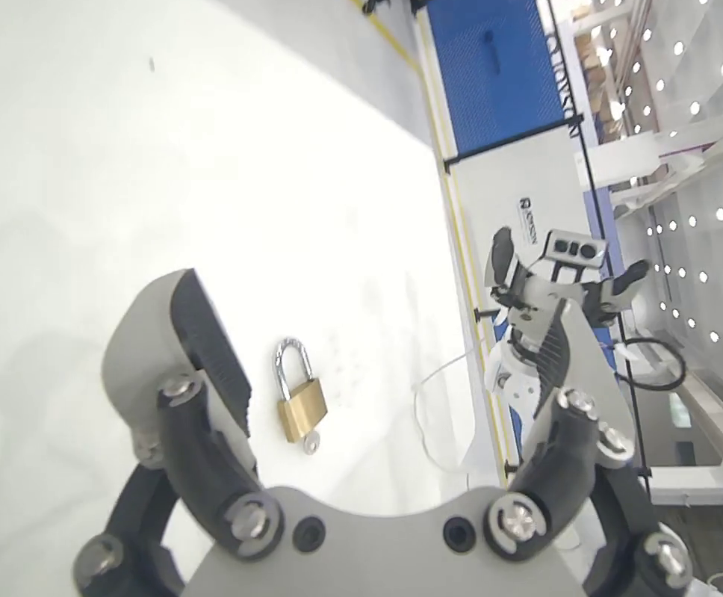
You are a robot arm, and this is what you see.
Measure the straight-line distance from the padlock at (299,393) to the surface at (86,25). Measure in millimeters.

268 millimeters

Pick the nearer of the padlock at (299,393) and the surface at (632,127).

the padlock at (299,393)

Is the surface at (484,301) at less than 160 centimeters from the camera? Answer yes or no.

no

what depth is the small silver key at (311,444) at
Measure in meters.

0.307 meters

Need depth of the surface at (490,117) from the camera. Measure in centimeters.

290.3 centimeters

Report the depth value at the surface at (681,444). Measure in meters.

4.600 meters

